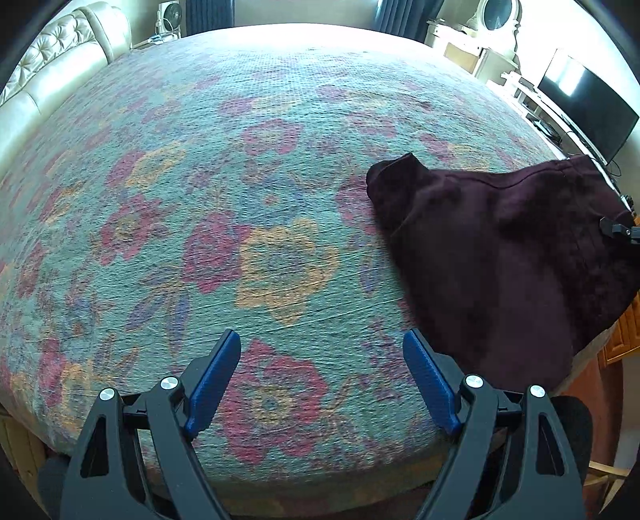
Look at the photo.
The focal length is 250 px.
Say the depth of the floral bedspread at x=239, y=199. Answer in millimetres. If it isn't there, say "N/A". approximately 188mm
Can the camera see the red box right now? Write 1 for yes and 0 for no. 0
